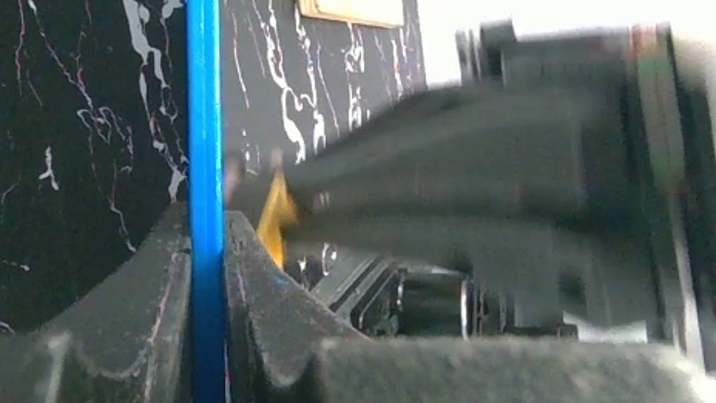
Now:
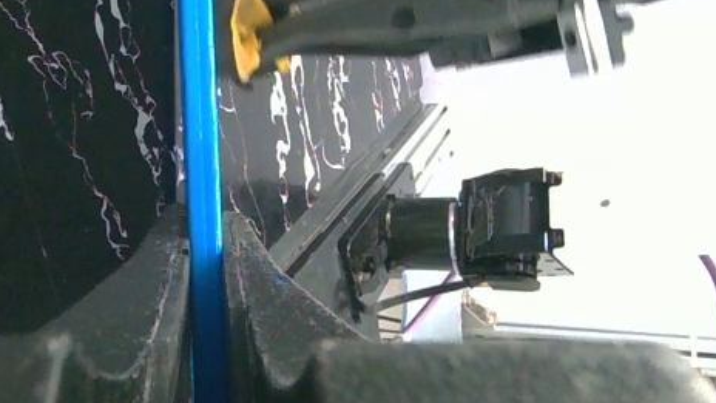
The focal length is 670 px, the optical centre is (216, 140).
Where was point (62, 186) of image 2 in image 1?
[99, 237]
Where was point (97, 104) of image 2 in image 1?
[137, 160]
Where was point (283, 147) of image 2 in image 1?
hidden
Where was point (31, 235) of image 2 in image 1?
[67, 284]
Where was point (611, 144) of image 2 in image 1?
hidden
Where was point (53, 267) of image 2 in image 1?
hidden
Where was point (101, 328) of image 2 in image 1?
on the gripper
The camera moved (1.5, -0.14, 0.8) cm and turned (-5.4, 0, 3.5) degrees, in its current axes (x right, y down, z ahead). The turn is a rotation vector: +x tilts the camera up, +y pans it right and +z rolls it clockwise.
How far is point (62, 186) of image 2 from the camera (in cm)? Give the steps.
Same point in image 1: (99, 237)
Lens distortion: small
Without the rotation = (99, 237) rotated by (5.4, 0, -3.5) degrees = (104, 180)
Disparity in x = 104 - 62 = 42 px
Pixels from centre = 104 - 216 = -112 px
Depth = (focal length * move right - pixels from centre * move ahead) / disparity = (670 * 1.5 - (-112) * 0.8) / 42 = (1005 - (-89.6)) / 42 = 1094.6 / 42 = 26.1 cm
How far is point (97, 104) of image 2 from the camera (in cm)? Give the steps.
Same point in image 1: (137, 160)
Lens distortion: small
Without the rotation = (137, 160) rotated by (5.4, 0, -3.5) degrees = (136, 102)
Disparity in x = 136 - 97 = 39 px
Pixels from centre = 136 - 216 = -80 px
Depth = (focal length * move right - pixels from centre * move ahead) / disparity = (670 * 1.5 - (-80) * 0.8) / 39 = (1005 - (-64)) / 39 = 1069 / 39 = 27.4 cm
